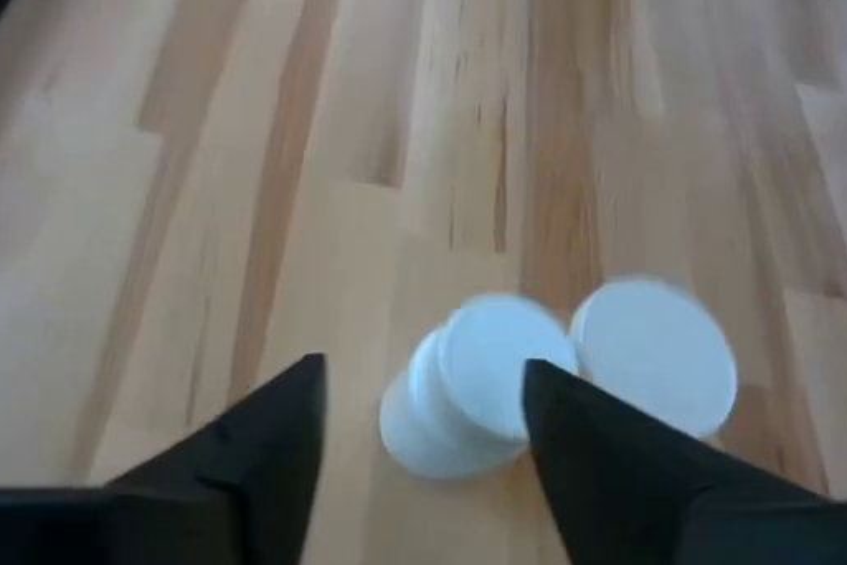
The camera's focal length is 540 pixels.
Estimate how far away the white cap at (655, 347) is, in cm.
14.0
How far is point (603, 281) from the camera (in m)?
0.23
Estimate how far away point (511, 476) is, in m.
0.19
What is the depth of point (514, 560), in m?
0.17
